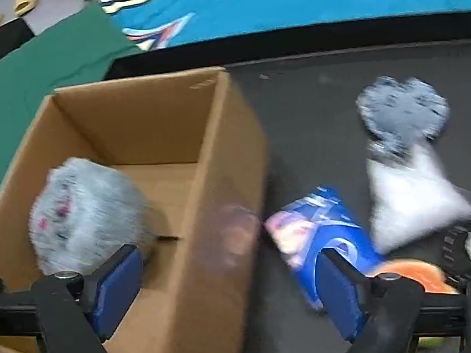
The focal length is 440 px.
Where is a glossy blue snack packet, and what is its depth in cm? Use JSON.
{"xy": [311, 224], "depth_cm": 27.2}
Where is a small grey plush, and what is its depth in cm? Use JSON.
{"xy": [88, 211], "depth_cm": 26.2}
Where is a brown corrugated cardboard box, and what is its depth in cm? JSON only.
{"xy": [186, 136], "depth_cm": 32.0}
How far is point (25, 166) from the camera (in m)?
0.293
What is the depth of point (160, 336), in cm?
18.1
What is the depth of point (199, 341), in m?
0.204
